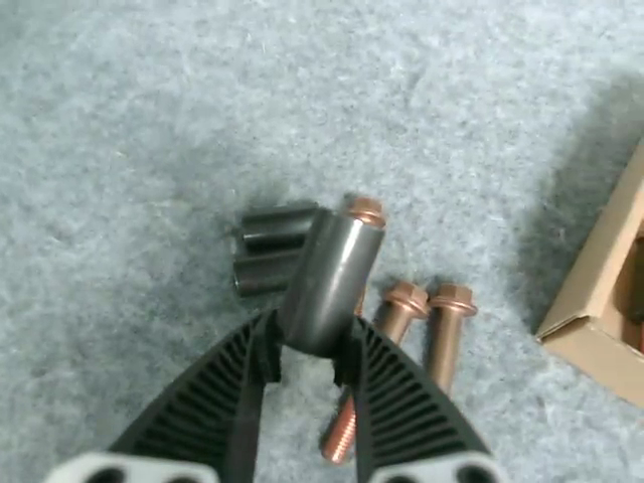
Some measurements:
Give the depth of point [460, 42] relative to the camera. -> Approx. 25.8 centimeters.
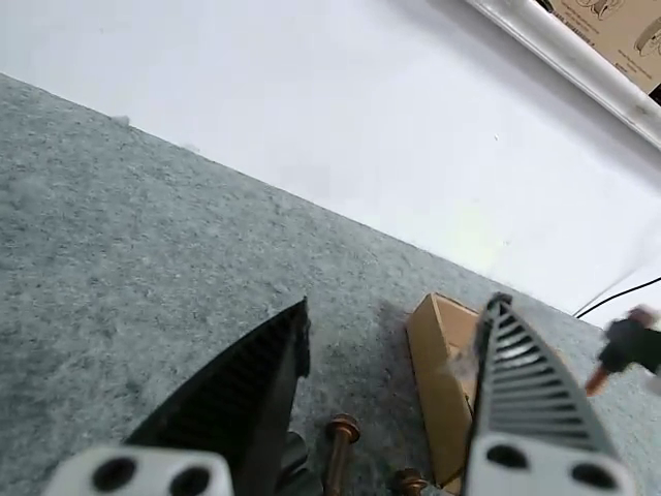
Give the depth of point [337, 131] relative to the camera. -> Approx. 45.3 centimeters.
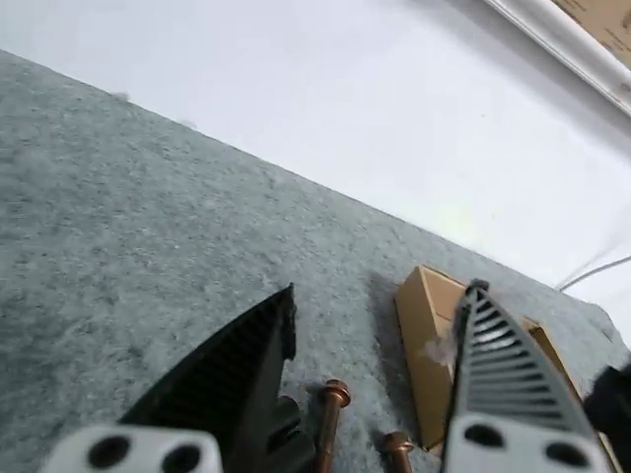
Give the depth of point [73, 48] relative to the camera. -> Approx. 37.8 centimeters.
